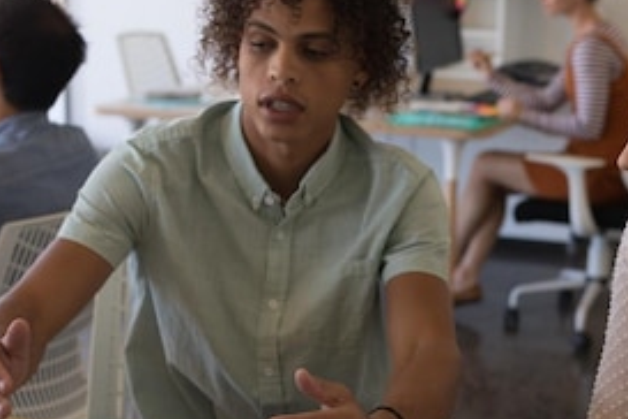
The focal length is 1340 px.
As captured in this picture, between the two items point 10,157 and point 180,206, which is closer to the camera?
point 180,206

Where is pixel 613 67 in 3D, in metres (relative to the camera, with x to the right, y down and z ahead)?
(1.03, -0.49, 4.65)

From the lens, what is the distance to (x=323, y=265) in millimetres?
1859

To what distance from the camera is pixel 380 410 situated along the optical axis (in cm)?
155

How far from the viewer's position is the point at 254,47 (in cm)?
186

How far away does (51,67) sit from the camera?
2697mm

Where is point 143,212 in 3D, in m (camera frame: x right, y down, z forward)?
(-0.24, 0.00, 1.85)

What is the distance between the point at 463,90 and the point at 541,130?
0.82 m

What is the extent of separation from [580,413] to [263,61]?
250 cm

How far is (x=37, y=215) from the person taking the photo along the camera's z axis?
2.56m

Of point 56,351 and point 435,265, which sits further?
point 56,351

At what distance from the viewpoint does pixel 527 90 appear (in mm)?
5244

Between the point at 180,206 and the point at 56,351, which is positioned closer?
the point at 180,206

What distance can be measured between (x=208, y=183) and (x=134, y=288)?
0.66 ft

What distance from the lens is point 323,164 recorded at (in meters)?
1.86

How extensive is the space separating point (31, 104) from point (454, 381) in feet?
4.38

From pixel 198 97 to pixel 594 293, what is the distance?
189 centimetres

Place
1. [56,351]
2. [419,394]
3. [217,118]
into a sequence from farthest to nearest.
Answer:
[56,351]
[217,118]
[419,394]

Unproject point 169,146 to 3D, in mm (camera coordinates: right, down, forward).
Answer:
(-205, -89, 1894)

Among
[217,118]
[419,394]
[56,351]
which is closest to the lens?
[419,394]

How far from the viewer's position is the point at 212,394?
1.87 m

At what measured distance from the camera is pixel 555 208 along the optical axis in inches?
189

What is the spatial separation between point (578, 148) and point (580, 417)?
44.1 inches
